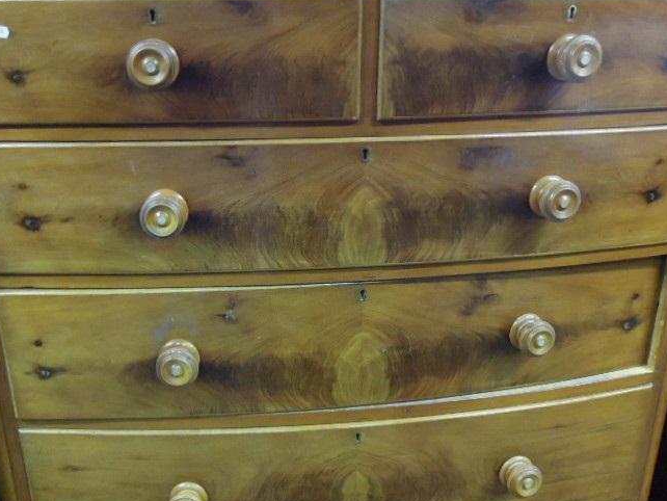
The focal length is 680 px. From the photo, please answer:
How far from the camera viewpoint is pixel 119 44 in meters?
0.69

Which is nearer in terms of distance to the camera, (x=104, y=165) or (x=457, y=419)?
(x=104, y=165)

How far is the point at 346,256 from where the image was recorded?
79 centimetres

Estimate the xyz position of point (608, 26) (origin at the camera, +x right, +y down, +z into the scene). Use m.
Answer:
(0.30, -0.24, 0.79)

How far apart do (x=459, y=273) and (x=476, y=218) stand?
0.23 feet

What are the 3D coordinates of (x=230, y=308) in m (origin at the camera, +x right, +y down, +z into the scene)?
(-0.12, 0.07, 0.79)

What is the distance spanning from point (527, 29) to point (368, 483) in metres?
0.58

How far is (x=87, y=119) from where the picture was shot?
0.71 meters

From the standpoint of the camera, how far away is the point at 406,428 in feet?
2.86

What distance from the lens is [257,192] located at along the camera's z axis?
75 cm

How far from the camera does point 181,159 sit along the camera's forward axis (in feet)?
2.40

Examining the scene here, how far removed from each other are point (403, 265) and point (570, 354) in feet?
0.90

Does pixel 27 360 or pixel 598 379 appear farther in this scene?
pixel 598 379

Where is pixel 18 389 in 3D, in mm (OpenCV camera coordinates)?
(-380, 167, 788)

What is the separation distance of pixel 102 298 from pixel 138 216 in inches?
4.3

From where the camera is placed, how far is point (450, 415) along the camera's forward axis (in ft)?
2.90

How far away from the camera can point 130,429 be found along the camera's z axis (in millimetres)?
822

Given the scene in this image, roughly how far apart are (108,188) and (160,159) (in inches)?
2.6

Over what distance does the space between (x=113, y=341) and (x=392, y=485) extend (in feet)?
1.34

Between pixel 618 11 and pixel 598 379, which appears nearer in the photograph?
pixel 618 11

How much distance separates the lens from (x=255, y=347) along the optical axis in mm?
805
